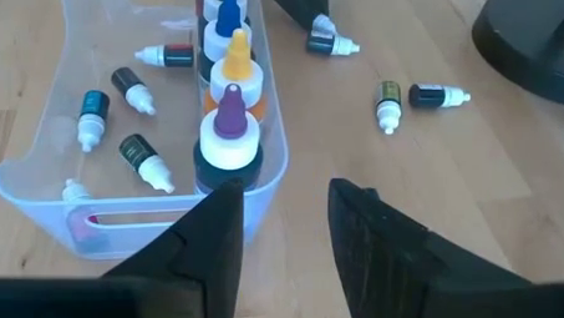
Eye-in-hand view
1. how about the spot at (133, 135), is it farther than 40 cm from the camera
no
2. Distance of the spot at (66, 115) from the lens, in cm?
29.8 cm
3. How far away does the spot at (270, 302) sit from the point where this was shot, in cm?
23.8 cm
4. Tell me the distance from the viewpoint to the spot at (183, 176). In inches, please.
11.0 in
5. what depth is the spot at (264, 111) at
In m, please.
0.220 m
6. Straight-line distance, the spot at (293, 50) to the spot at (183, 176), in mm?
168 mm
